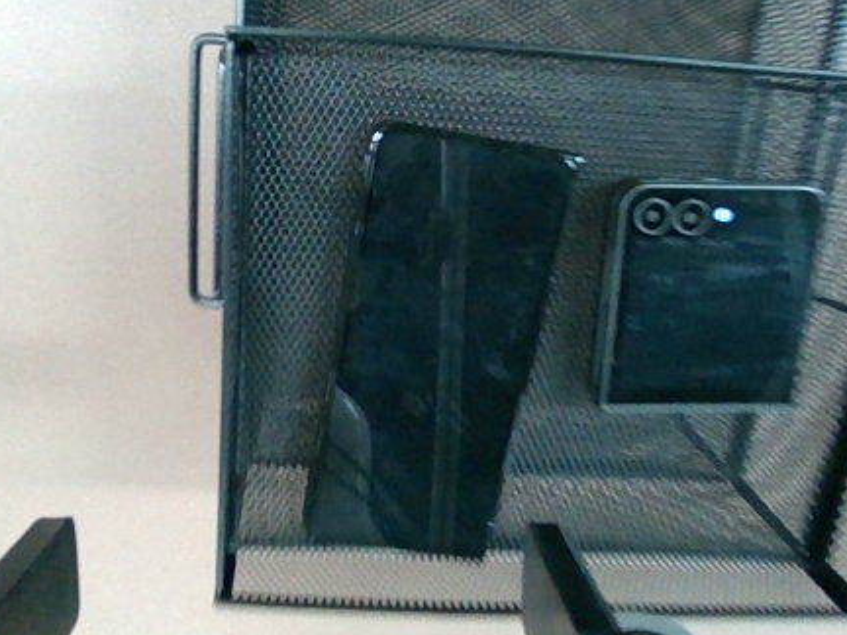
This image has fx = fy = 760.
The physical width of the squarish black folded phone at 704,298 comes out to 7.3 centimetres.
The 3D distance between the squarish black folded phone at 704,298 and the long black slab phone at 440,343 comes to 9.2 centimetres.
